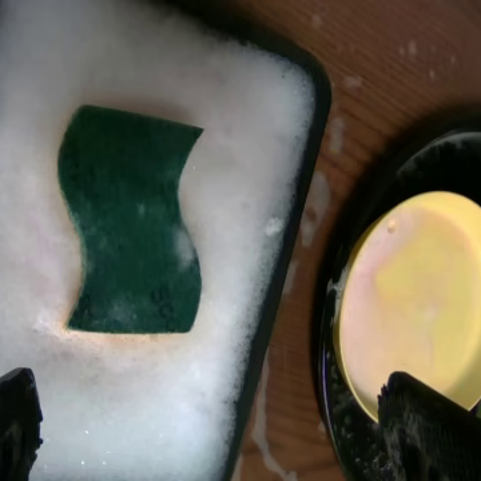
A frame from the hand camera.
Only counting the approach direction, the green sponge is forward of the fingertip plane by 5.3 inches.
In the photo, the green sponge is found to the left of the gripper.
